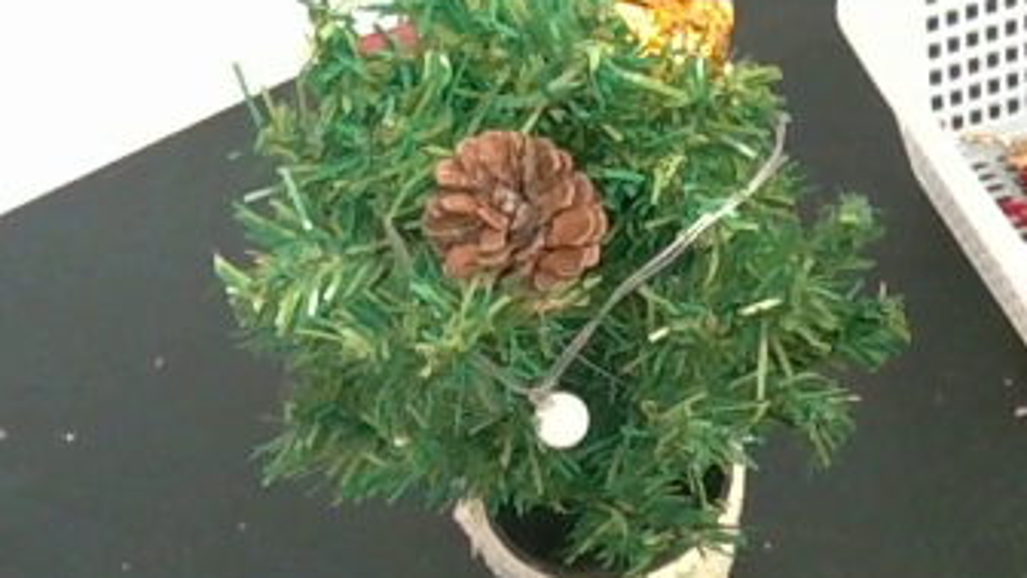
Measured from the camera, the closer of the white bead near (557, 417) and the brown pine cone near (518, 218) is the brown pine cone.
